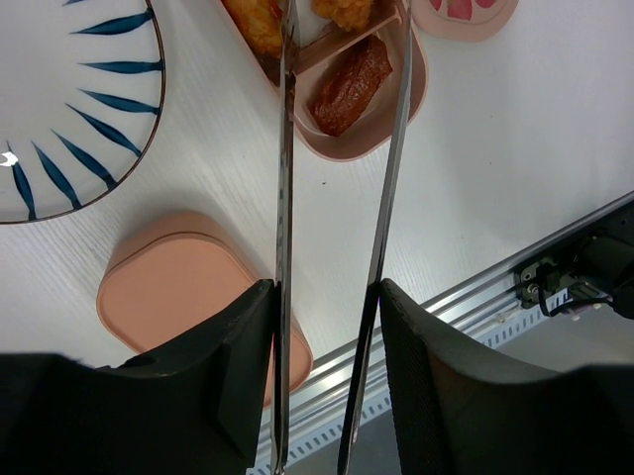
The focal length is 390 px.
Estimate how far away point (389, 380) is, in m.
0.12
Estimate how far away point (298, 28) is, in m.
0.26
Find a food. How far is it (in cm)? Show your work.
Pixel: (342, 101)
Opposite edges: (320, 129), (384, 45)
Span in pixels = √((384 − 320)² + (129 − 45)²) = 106 px
True span ≈ 7.3 cm
Distance from the camera = focal length × true span ÷ span in pixels = 390 × 7.3 ÷ 106 = 26.9 cm
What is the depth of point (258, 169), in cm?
30.2
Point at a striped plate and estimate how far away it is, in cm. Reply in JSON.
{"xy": [82, 83], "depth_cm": 23.5}
